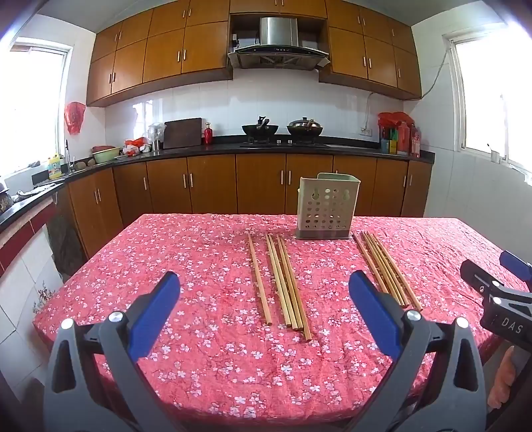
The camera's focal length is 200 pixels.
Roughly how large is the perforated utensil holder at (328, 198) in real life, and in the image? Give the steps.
Actual span ≈ 15.5 cm
Edges: (325, 238), (330, 173)
Span in the image = √((330 - 325)² + (238 - 173)²) = 65 px
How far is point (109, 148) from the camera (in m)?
1.66
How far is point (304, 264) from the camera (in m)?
0.37
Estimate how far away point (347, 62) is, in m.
1.36
